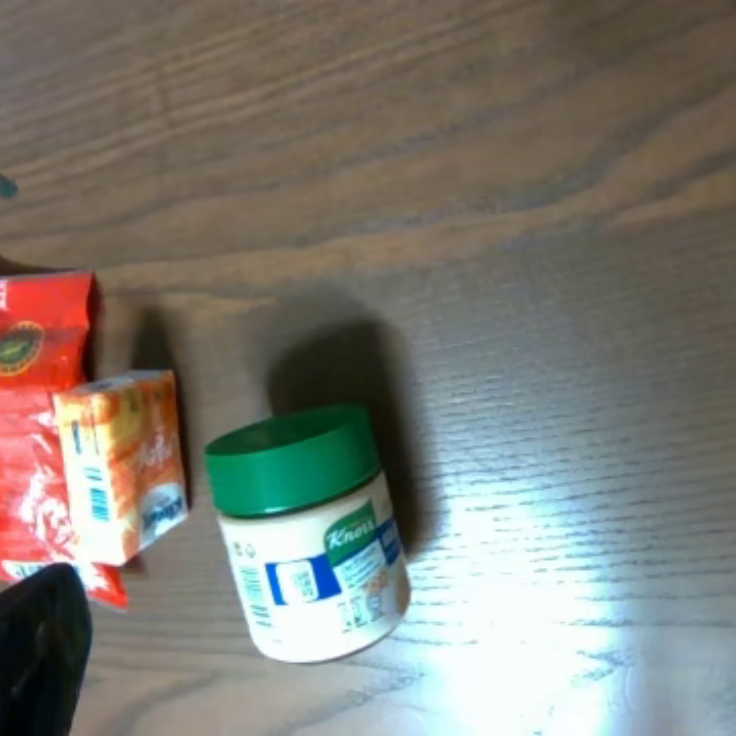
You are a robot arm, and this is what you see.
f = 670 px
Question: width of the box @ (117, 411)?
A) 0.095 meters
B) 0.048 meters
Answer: B

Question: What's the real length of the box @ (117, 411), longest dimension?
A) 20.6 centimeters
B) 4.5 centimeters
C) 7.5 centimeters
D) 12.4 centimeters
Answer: C

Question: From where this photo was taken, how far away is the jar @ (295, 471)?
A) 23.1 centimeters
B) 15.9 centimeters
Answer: A

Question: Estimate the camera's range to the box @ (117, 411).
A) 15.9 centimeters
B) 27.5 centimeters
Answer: B

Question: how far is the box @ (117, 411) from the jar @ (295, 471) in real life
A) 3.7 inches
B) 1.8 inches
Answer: A

